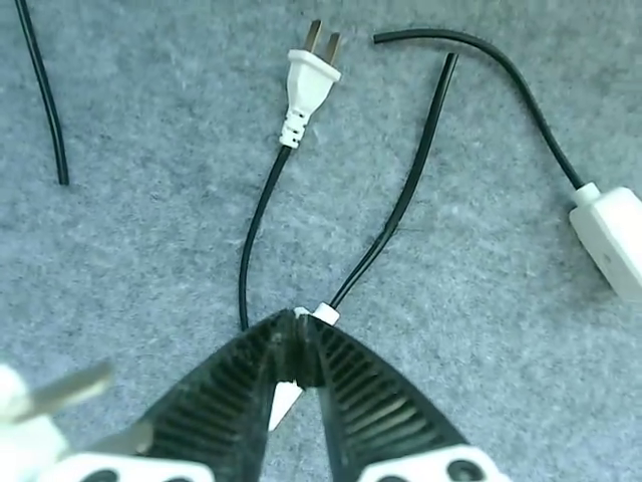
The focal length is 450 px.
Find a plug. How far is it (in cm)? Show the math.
Pixel: (313, 75)
Edges: (287, 82), (331, 87)
Size in the image = √((331 − 287)² + (87 − 82)²) = 44 px
Real size ≈ 2.0 cm
Depth = focal length × real size / size in the image = 450 × 2.0 / 44 = 20.5 cm
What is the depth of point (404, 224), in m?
0.219
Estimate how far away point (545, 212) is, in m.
0.221
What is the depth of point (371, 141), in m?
0.219
